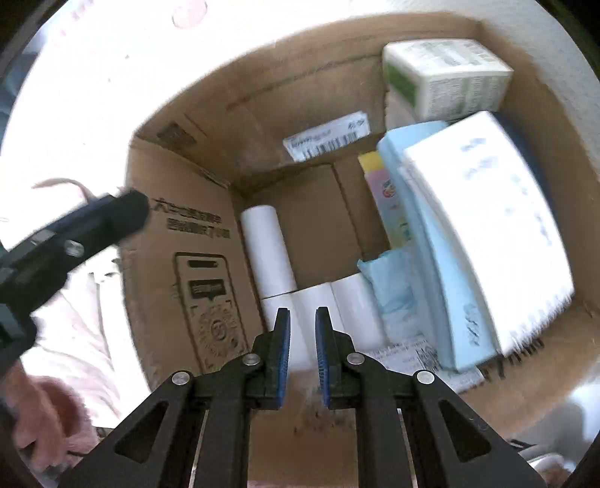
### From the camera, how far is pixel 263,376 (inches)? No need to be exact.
3

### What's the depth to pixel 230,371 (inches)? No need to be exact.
3

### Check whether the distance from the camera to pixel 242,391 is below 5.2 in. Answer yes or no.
yes

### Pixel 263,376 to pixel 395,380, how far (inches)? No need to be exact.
2

